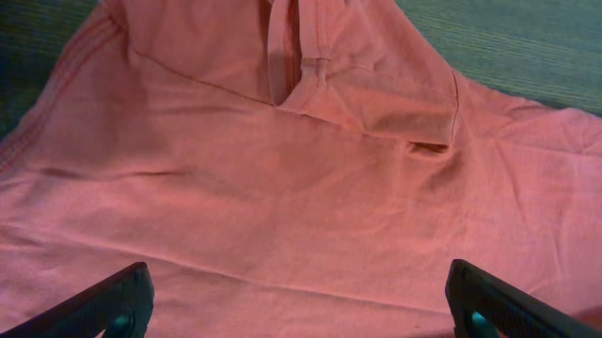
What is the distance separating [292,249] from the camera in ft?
0.568

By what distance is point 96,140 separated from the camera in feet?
0.503

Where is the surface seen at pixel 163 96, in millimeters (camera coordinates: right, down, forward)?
(-72, -39, 160)

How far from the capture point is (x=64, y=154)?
0.150 meters

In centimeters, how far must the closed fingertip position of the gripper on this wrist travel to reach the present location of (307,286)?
8.6

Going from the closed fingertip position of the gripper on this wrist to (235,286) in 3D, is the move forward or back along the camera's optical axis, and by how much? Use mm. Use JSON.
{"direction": "forward", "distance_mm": 71}

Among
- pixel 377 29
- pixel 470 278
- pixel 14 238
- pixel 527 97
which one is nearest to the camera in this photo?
pixel 470 278

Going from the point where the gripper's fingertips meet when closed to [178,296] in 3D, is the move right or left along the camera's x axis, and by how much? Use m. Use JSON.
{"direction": "left", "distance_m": 0.064}

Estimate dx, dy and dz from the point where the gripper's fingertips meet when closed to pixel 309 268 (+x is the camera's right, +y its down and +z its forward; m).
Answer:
(0.006, 0.023, 0.080)

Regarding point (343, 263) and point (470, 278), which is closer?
point (470, 278)

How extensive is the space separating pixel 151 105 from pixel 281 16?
0.086m

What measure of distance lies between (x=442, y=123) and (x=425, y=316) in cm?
12.2

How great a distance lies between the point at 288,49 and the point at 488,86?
135 mm

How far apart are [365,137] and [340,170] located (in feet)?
0.083

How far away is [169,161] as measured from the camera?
160mm

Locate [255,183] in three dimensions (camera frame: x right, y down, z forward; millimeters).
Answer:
(-25, 8, 169)

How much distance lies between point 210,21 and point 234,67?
0.028 meters

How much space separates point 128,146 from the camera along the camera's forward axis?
15.6 centimetres

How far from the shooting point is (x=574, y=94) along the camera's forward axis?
21.5 cm

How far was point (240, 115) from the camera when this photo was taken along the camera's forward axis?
16.8 centimetres

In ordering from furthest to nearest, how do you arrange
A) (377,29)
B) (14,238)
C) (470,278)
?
(377,29)
(14,238)
(470,278)

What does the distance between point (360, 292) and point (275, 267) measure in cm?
5.4

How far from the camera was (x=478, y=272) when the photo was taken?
0.081 m

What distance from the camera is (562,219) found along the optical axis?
0.696 feet

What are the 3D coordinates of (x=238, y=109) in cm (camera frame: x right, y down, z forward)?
(-3.4, -3.3, 16.8)

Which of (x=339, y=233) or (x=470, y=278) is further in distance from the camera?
(x=339, y=233)

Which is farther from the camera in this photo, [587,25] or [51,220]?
[587,25]
